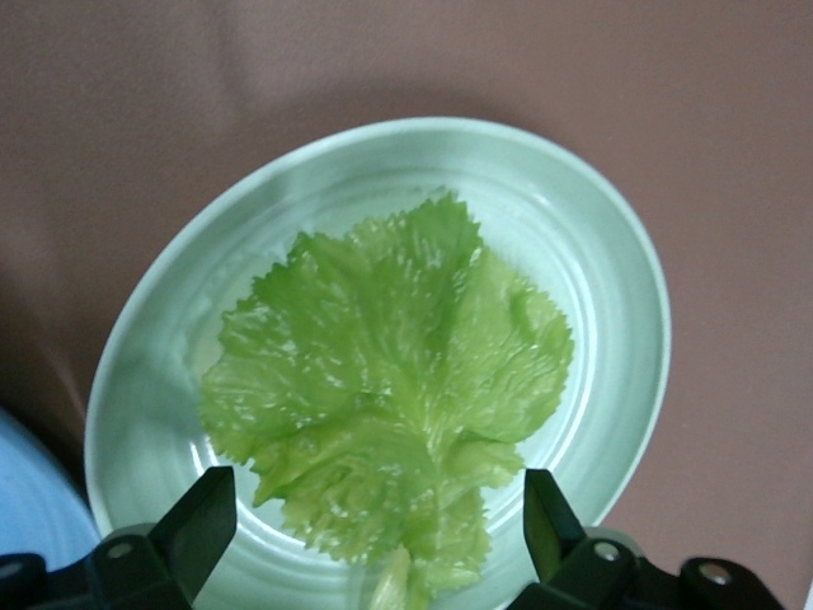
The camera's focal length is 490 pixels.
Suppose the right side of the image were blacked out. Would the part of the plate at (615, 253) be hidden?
yes
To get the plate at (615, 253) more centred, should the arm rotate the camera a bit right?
yes
